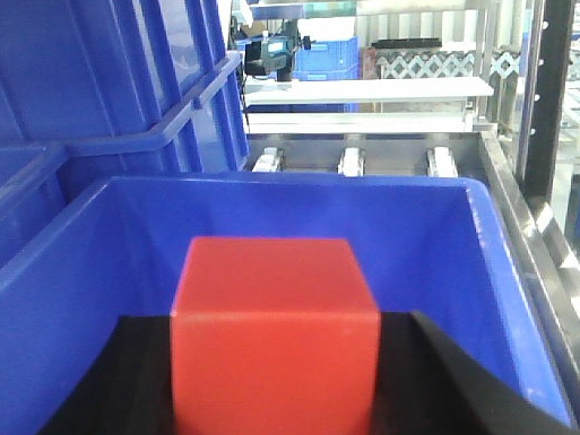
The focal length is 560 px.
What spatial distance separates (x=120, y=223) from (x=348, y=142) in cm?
53.2

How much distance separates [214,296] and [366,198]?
1.345ft

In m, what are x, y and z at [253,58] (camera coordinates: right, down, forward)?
(-0.116, -0.515, 1.792)

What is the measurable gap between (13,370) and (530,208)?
657 millimetres

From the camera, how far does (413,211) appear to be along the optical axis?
0.50 metres

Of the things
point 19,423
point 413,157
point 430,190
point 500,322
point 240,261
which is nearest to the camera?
point 240,261

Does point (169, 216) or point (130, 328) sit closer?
point (130, 328)

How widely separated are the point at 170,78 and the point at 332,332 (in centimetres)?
53.1

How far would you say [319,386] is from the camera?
4.01 inches

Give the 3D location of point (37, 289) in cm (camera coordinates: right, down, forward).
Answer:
(-18.6, 5.4, 41.2)

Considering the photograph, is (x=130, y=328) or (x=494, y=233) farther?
(x=494, y=233)

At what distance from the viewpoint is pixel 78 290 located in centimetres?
46.6

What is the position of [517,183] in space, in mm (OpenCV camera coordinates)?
(322, -49, 813)

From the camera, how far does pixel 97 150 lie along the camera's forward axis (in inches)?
20.90

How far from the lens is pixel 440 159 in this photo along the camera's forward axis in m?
0.90

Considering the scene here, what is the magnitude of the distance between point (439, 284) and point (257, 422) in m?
0.45

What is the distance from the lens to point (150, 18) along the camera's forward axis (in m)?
0.54

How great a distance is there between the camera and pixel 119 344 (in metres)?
0.10

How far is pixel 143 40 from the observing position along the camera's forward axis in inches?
20.25

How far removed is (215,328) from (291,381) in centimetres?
1.7

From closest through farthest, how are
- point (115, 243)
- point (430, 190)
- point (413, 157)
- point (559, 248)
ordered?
point (430, 190) → point (115, 243) → point (559, 248) → point (413, 157)

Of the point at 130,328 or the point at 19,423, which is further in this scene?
the point at 19,423

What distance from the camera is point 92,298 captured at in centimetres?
48.6
